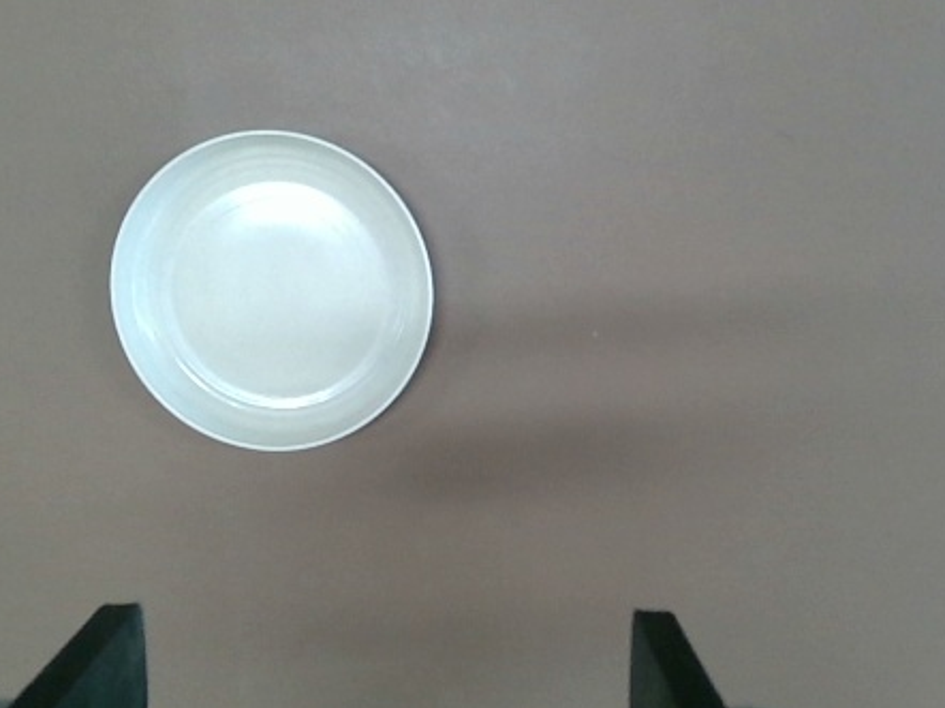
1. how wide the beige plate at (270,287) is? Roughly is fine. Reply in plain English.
The beige plate at (270,287) is approximately 20 centimetres in width.
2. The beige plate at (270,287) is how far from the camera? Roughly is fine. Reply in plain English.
From where the picture was taken, the beige plate at (270,287) is about 53 centimetres away.
